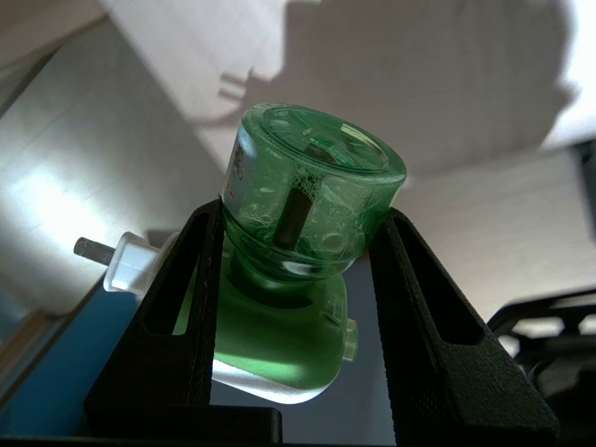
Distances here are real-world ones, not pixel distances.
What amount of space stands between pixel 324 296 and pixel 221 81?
0.563ft

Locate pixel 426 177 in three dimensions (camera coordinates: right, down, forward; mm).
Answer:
(80, -28, 261)

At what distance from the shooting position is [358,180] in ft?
0.35

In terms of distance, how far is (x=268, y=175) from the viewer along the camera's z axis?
0.11m

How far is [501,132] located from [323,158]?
0.523 feet

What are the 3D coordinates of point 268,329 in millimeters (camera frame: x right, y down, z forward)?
(-9, 33, 123)

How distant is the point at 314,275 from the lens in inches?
4.80

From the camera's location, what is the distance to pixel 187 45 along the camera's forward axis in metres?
0.24

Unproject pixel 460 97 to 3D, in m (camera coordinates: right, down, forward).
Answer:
(0.084, -0.066, 0.219)

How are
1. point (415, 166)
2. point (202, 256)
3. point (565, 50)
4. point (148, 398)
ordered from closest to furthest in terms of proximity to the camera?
point (148, 398) → point (202, 256) → point (565, 50) → point (415, 166)

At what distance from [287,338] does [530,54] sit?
0.17m

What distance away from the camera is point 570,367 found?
0.36 meters

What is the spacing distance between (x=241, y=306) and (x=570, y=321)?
36.5cm

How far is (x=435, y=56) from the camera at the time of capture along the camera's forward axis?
20.8cm

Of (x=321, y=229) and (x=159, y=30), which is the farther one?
(x=159, y=30)

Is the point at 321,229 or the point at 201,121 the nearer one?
the point at 321,229

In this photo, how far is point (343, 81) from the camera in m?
0.23

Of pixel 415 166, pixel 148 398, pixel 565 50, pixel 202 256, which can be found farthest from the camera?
pixel 415 166

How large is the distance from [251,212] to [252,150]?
1.8 centimetres

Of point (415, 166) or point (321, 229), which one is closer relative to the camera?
point (321, 229)

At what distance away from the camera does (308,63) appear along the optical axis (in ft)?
0.74

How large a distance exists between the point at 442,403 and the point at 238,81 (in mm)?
217

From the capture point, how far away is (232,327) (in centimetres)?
12.0
